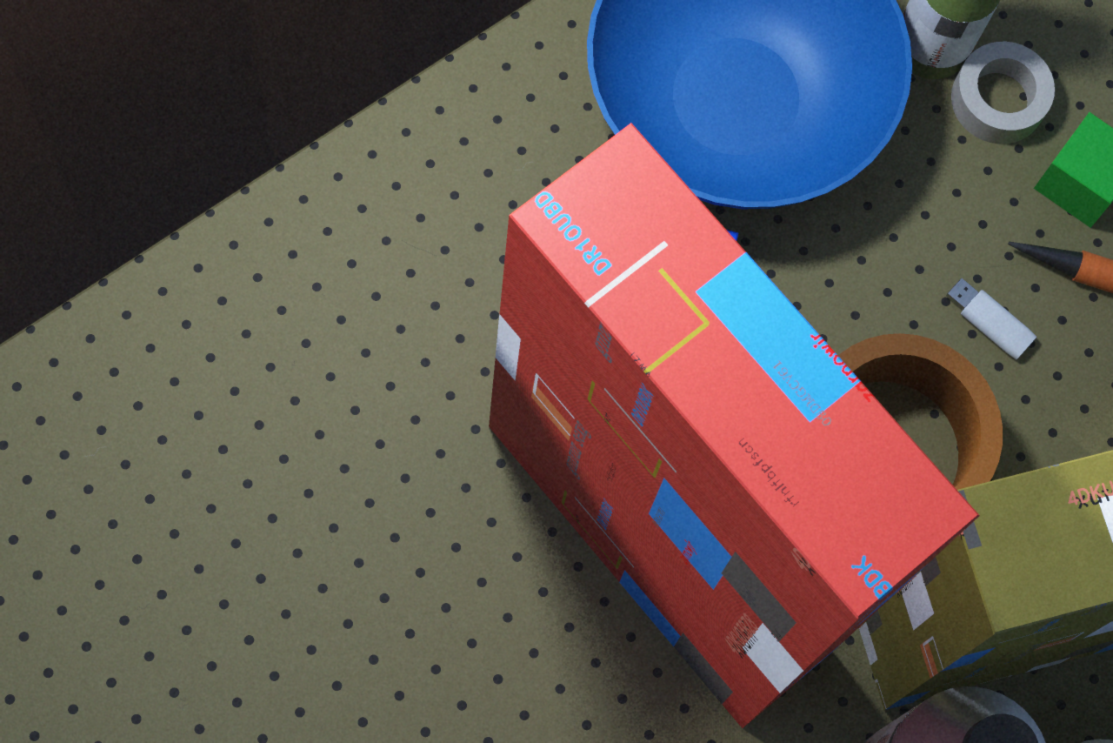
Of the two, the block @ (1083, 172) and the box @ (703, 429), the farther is the block.
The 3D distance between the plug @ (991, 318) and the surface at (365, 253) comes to 32.9 cm.
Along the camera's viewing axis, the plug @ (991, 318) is 113.1 cm out.
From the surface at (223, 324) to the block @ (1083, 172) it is 45.3 cm.
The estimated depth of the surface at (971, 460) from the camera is 107.9 cm.
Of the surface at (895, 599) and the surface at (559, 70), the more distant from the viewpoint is the surface at (559, 70).
